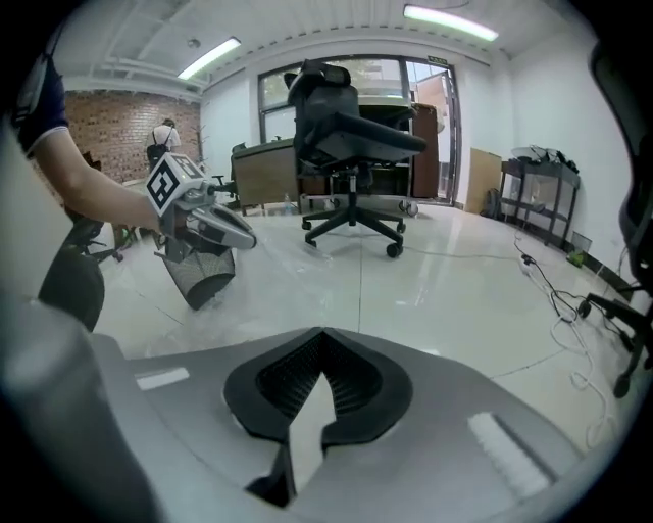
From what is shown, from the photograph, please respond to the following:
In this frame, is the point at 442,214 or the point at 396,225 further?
the point at 442,214

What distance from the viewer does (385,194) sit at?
138.0 cm

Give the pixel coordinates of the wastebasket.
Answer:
(205, 279)

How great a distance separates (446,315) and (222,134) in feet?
12.441

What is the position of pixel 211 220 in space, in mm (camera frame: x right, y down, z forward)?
(-165, -53, 192)

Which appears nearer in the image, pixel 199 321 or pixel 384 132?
pixel 199 321

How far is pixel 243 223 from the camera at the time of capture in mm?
245

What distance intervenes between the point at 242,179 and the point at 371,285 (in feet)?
5.949

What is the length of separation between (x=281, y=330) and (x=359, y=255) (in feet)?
1.481

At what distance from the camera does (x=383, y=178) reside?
63.92 inches

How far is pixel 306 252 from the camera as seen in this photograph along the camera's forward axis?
2.339ft

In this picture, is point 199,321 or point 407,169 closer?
point 199,321

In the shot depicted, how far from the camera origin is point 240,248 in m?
0.221

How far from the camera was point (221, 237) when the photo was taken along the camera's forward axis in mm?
202

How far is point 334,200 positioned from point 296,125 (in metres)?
1.068

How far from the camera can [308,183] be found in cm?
148.3

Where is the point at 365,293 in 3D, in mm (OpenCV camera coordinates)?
(121, 111, 444)

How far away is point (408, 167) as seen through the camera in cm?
118.9
